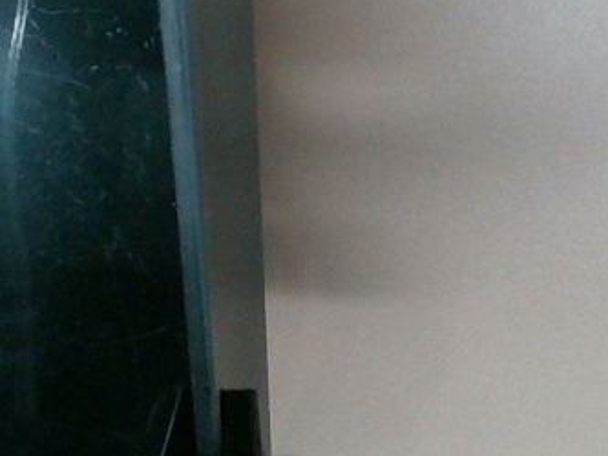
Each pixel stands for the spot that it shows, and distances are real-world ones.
What is the direct line distance between the spot at (201, 365) and the spot at (19, 114)?
0.143 meters.
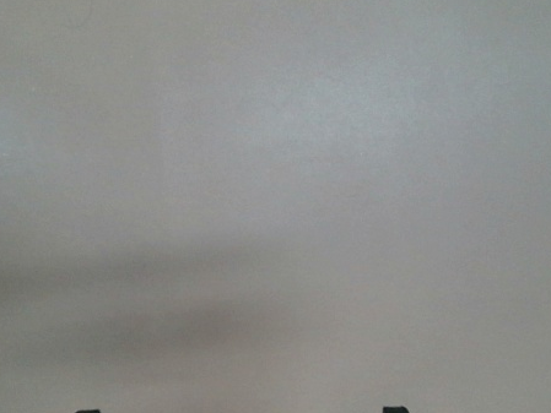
What is the direct line distance between the spot at (225, 11) and the spot at (250, 308)?
0.384 meters.
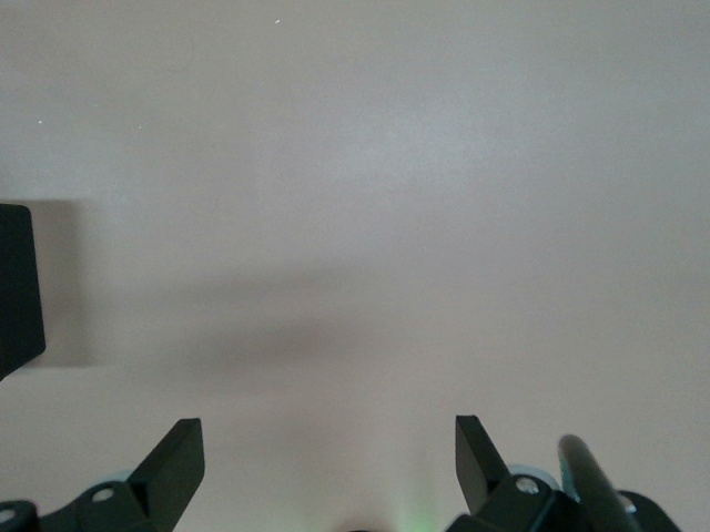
What is the direct line distance between the spot at (193, 302) and the spot at (330, 112)?
0.343 meters.
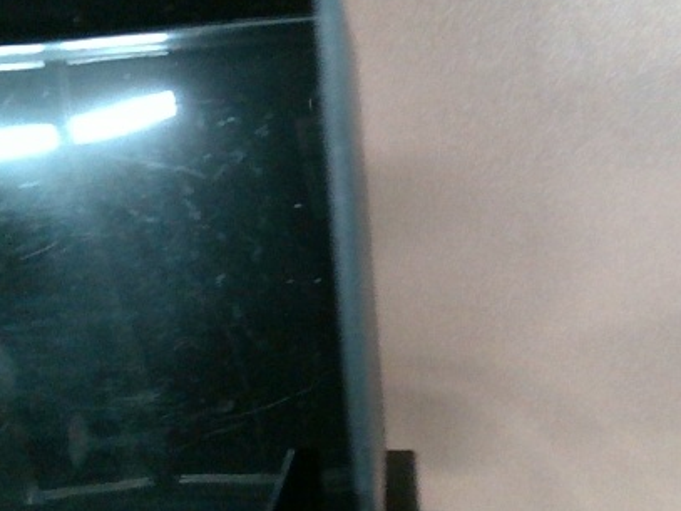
What is the direct line distance between the spot at (502, 154) and the spot at (79, 458)?
0.177 meters.
